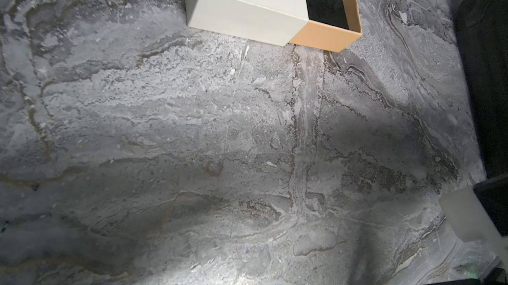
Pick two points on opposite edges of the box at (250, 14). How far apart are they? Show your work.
True size ≈ 9.5 cm
Edge pixels: (187, 14), (308, 14)
Size in pixels = 308 - 187 = 121 px
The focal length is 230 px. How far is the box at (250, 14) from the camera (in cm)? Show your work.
Distance from the camera = focal length · true size / size in pixels = 230 · 9.5 / 121 = 18.1 cm
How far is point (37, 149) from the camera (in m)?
0.125
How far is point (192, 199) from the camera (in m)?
0.163
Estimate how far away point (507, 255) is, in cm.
14.6
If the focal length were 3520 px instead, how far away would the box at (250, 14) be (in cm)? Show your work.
Distance from the camera = focal length · true size / size in pixels = 3520 · 9.5 / 121 = 276.4 cm
